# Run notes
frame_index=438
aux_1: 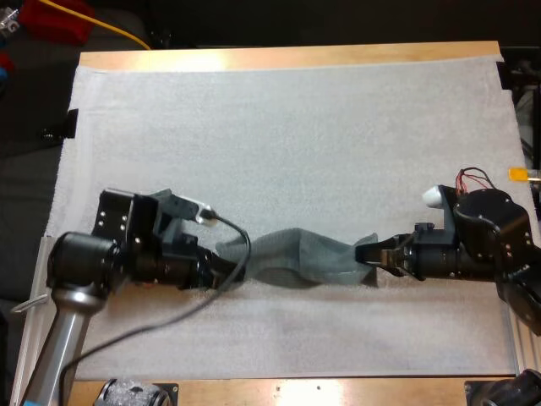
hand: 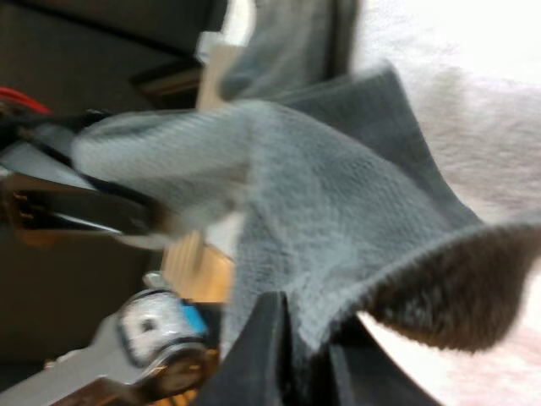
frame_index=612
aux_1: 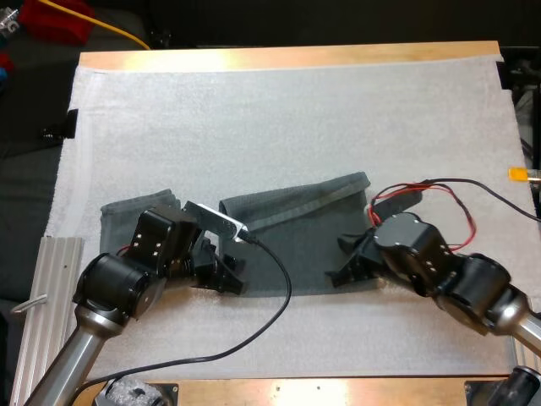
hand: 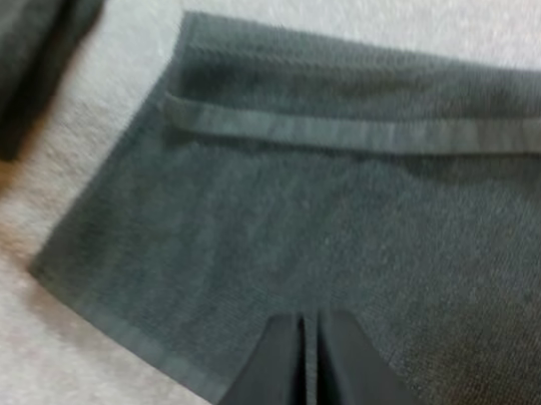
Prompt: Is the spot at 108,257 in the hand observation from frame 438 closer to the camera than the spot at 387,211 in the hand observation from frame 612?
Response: No.

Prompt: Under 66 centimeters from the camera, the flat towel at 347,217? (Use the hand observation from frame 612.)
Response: Yes.

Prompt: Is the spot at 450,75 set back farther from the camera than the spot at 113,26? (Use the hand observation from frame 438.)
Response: No.

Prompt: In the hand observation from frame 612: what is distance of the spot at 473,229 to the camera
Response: 30.6 centimeters.

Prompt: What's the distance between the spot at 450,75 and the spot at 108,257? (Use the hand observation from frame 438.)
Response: 114.1 centimeters.

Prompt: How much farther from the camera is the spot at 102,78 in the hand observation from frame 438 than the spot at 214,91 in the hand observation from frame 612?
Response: 77.6 centimeters.

